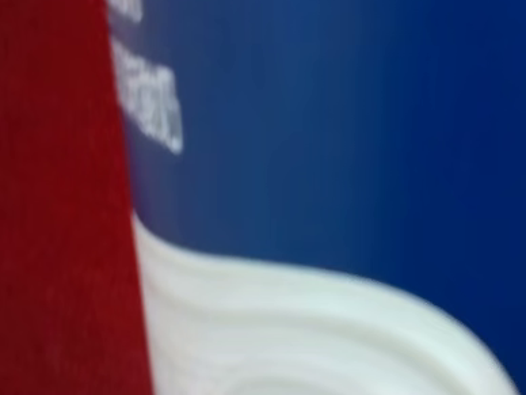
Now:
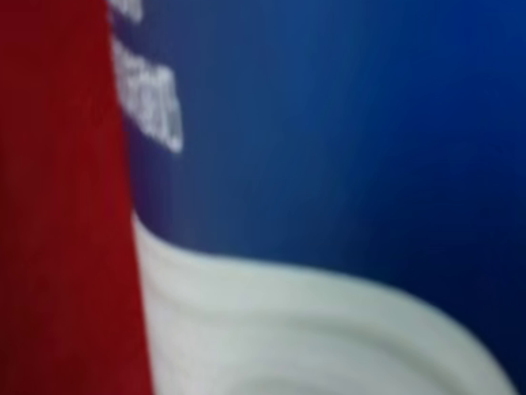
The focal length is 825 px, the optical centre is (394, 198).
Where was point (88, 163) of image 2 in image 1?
[112, 339]
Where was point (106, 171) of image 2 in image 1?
[128, 341]
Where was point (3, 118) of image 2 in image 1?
[39, 328]
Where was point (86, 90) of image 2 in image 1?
[95, 283]
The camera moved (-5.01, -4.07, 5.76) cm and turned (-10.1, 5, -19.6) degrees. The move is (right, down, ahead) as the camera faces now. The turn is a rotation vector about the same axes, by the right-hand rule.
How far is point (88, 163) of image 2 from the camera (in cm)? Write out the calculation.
In image 1: (112, 339)
Lens distortion: small
Without the rotation = (112, 339) rotated by (10.1, -5, 19.6) degrees = (24, 79)
Shift in y = 79 - 163 = -84 px
Pixels from centre = 79 - 198 = -119 px
Depth = (focal length * move down - pixels from centre * move ahead) / shift = (825 * (-4.07) - (-119) * 5.76) / (-84) = (-3357.75 - (-685.44)) / (-84) = -2672.31 / (-84) = 31.8 cm
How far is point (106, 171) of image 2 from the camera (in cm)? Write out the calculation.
In image 1: (128, 341)
Lens distortion: small
Without the rotation = (128, 341) rotated by (10.1, -5, 19.6) degrees = (40, 87)
Shift in y = 87 - 171 = -84 px
Pixels from centre = 87 - 198 = -111 px
Depth = (focal length * move down - pixels from centre * move ahead) / shift = (825 * (-4.07) - (-111) * 5.76) / (-84) = (-3357.75 - (-639.36)) / (-84) = -2718.39 / (-84) = 32.4 cm
